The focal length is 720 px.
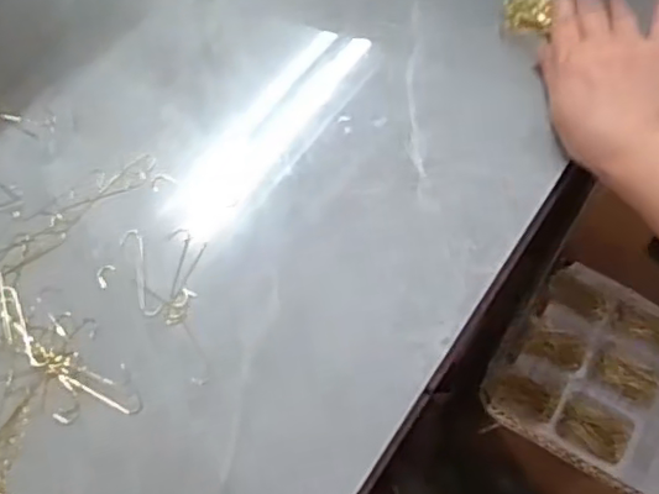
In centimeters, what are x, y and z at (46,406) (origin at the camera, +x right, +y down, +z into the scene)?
(-17.1, 9.6, 44.3)

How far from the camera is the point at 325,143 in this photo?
522mm

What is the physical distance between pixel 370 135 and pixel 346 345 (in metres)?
0.159

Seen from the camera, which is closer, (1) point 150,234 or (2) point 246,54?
(1) point 150,234

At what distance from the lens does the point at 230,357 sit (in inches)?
17.75

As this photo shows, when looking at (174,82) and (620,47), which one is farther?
(174,82)

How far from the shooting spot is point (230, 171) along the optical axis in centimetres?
51.1

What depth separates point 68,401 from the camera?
0.443 meters

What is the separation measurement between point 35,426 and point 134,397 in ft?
0.196

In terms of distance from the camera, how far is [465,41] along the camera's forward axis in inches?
21.76

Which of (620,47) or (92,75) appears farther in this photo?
(92,75)

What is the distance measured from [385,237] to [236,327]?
0.380 feet

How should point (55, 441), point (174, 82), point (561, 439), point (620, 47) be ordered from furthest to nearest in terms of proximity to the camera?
point (561, 439) → point (174, 82) → point (620, 47) → point (55, 441)

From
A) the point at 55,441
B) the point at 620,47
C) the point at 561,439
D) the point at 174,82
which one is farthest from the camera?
the point at 561,439

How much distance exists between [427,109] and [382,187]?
0.074 meters

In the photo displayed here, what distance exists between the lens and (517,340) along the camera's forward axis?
909mm

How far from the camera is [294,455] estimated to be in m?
0.427

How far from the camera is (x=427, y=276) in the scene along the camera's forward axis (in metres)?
0.473

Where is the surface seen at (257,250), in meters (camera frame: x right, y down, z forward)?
(-0.048, 0.002, 0.485)

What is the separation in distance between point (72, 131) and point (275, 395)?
0.248m

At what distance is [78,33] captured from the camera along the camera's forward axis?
1.829ft

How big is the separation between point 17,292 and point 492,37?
39.3cm

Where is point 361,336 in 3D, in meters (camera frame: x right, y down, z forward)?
(0.021, 0.057, 0.461)
